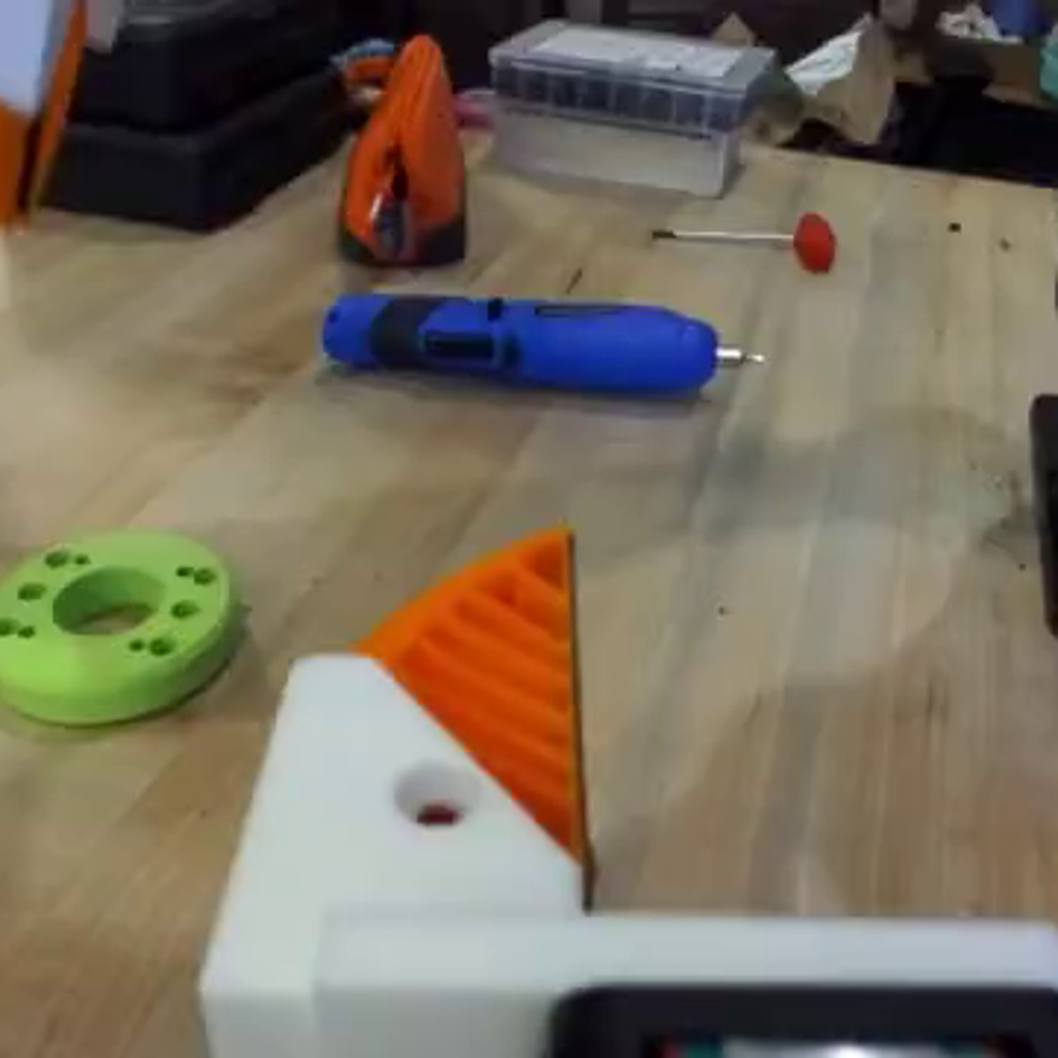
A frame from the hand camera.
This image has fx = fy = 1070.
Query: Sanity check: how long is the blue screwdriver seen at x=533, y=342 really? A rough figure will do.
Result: around 24 cm
